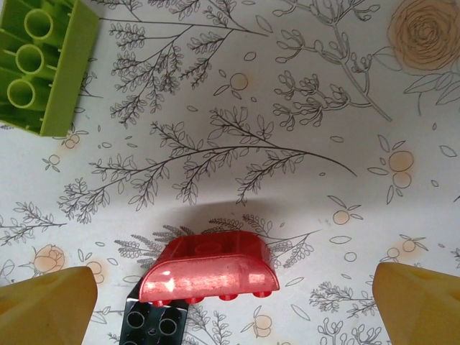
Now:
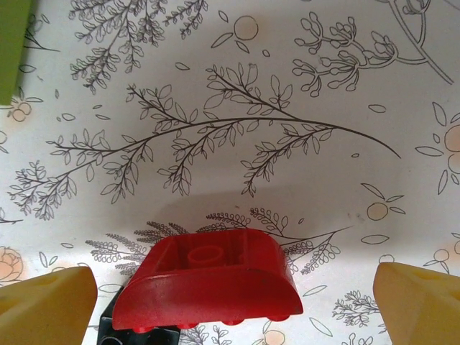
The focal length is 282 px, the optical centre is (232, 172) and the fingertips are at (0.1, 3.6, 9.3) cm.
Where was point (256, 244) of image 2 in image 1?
[247, 241]
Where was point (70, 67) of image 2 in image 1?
[110, 109]
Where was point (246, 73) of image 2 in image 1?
[239, 114]
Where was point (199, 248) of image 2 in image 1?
[203, 244]
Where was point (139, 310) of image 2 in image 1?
[159, 286]
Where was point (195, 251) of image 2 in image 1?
[200, 246]
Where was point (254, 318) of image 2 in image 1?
[244, 293]
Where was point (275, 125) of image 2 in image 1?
[261, 151]
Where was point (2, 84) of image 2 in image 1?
[60, 121]
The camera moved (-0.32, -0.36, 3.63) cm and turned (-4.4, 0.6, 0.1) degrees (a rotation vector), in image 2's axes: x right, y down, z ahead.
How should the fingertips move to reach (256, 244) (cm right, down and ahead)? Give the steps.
Same point in image 1: (247, 241)
Lens distortion: small
Without the rotation = (247, 241) rotated by (4.4, -0.6, -0.1) degrees = (244, 218)
Parallax in y = 218 - 244 = -26 px
Pixels from centre = 218 - 172 = 46 px
Depth = (focal length * move down - pixels from centre * move ahead) / parallax = (282 * (-0.36) - 46 * 3.63) / (-26) = (-101.52 - 166.98) / (-26) = -268.5 / (-26) = 10.3 cm
Right of the camera = (x - centre x) * depth / focal length = (256 - 232) * 10.3 / 282 = 0.9 cm
Down from the camera = (y - centre y) * depth / focal length = (244 - 172) * 10.3 / 282 = 2.6 cm
Offset = (right, down, depth) - fingertips = (0.9, 2.6, 10.3) - (0.1, 3.6, 9.3) = (0.8, -1.0, 1.0) cm
Between the fingers? maybe
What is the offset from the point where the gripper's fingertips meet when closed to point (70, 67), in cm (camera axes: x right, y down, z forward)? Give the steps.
Same point in image 1: (110, 109)
Lens distortion: small
Without the rotation = (110, 109) rotated by (4.4, -0.6, -0.1) degrees = (104, 86)
Parallax in x = 104 - 70 = 34 px
Pixels from centre = 104 - 232 = -128 px
Depth = (focal length * move right - pixels from centre * move ahead) / parallax = (282 * (-0.32) - (-128) * 3.63) / 34 = (-90.24 - (-464.64)) / 34 = 374.4 / 34 = 11.0 cm
Right of the camera = (x - centre x) * depth / focal length = (70 - 232) * 11.0 / 282 = -6.3 cm
Down from the camera = (y - centre y) * depth / focal length = (67 - 172) * 11.0 / 282 = -4.1 cm
Offset = (right, down, depth) - fingertips = (-6.3, -4.1, 11.0) - (0.1, 3.6, 9.3) = (-6.4, -7.7, 1.7) cm
Between the fingers? no
